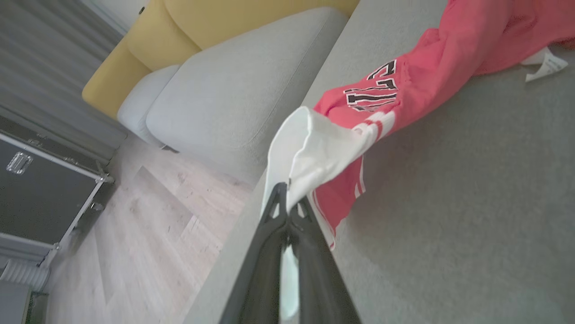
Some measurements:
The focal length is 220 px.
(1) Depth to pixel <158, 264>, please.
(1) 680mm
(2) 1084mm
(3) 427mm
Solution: (2)
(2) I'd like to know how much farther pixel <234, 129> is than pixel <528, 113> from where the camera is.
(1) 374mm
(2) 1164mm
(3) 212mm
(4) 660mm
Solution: (1)
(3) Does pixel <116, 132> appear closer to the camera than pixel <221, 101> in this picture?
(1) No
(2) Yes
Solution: (1)
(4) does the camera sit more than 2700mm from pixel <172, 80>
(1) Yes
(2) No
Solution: (2)
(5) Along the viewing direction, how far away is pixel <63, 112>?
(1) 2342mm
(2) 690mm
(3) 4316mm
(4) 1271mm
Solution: (1)
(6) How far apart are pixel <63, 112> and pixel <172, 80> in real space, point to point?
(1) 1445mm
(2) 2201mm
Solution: (2)
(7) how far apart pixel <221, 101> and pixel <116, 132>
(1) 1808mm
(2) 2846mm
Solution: (2)
